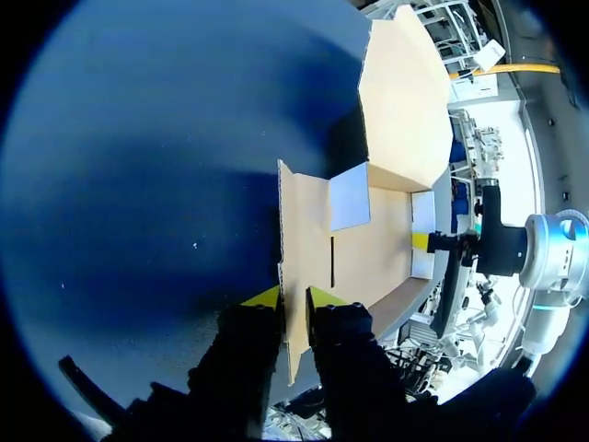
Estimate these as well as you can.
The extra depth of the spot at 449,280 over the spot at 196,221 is 807 mm.
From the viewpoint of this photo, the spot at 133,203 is 78 mm away.
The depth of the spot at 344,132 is 172 mm.
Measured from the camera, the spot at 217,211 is 107 mm away.
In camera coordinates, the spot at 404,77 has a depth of 117 mm.
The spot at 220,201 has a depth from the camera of 108 mm.
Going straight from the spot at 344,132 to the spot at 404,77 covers 82 mm.
